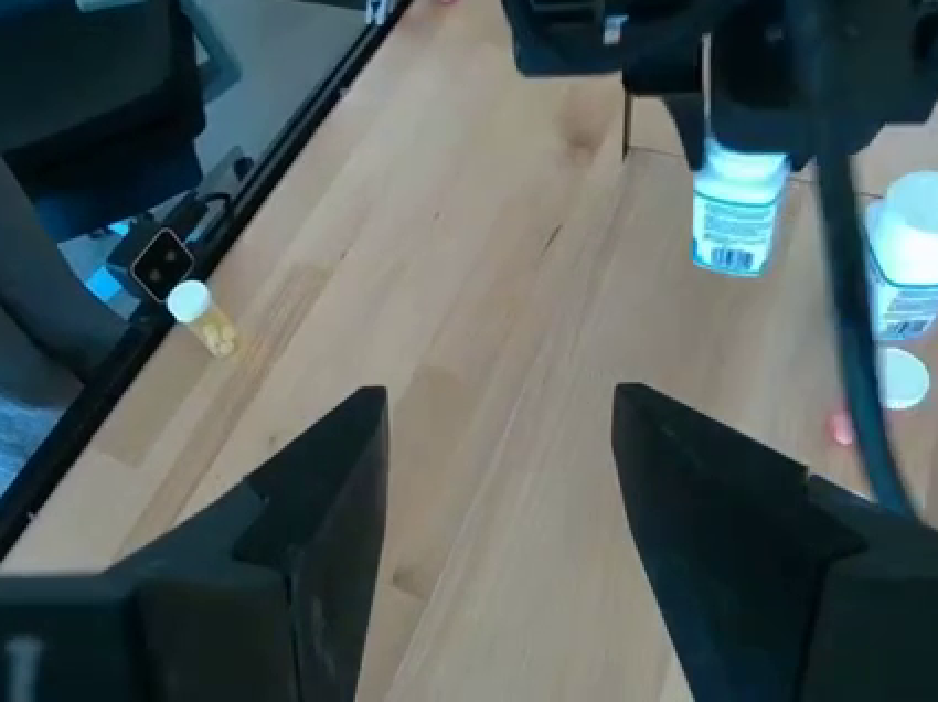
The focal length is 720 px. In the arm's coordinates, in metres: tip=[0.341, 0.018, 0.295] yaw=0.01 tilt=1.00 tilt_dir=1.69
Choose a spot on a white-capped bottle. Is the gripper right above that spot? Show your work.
White-capped bottle: pixel (742, 179)
Going straight down, the gripper lands at: (563, 699)
Error right in the image: about 0.100 m
Error up in the image: about 0.177 m
Image right, in the arm's axes = (cos(yaw), sin(yaw)) = (cos(0.01), sin(0.01)) = (1.000, 0.010)
Image up, in the arm's axes = (-sin(yaw), cos(yaw)) = (-0.010, 1.000)
Move = error right * image right + error up * image up = 0.100 * (1.000, 0.010) + 0.177 * (-0.010, 1.000) = (0.098, 0.178) m
Target = tip + move = (0.341, 0.018) + (0.098, 0.178) = (0.439, 0.196) m
Length of the move = sqrt(0.098^2 + 0.178^2) = 0.203 m
Lined up (within 0.02 m)? 0.203 >= 0.02, so no
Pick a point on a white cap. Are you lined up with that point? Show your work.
White cap: pixel (188, 303)
Going straight down, the gripper lands at: (563, 699)
Error right in the image: about -0.213 m
Error up in the image: about 0.217 m
Image right, in the arm's axes = (cos(yaw), sin(yaw)) = (cos(0.01), sin(0.01)) = (1.000, 0.010)
Image up, in the arm's axes = (-sin(yaw), cos(yaw)) = (-0.010, 1.000)
Move = error right * image right + error up * image up = -0.213 * (1.000, 0.010) + 0.217 * (-0.010, 1.000) = (-0.215, 0.215) m
Target = tip + move = (0.341, 0.018) + (-0.215, 0.215) = (0.126, 0.233) m
Length of the move = sqrt((-0.215)^2 + 0.215^2) = 0.304 m
Lined up (within 0.02 m)? 0.304 >= 0.02, so no
